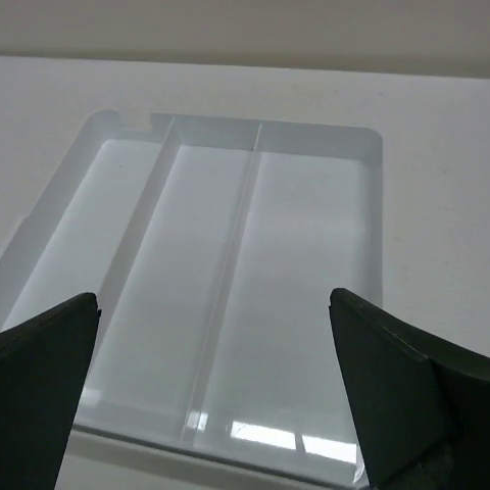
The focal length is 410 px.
Operator: Please say distance from gripper finger tip until the white three-part tray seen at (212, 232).
Robot: around 17.4cm
